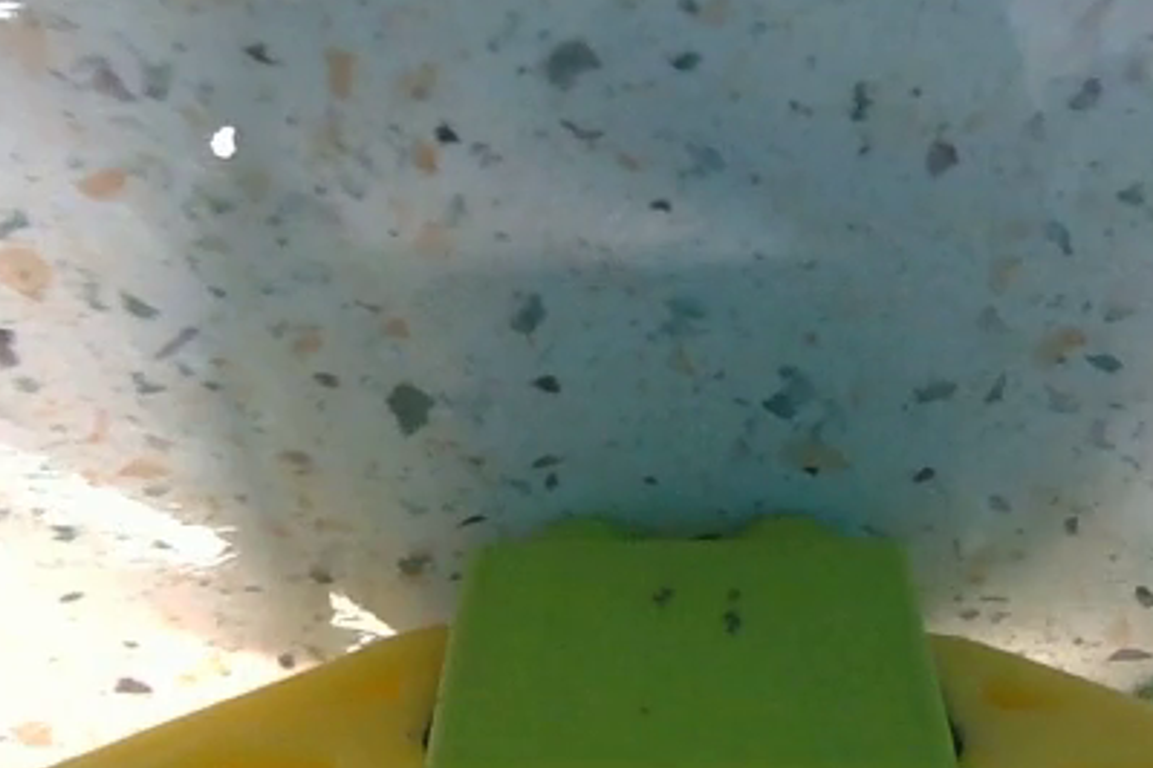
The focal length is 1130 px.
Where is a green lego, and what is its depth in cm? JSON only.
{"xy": [692, 743], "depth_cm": 6.8}
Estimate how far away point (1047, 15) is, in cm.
6.7
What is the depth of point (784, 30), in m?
0.067
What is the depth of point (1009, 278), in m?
0.077
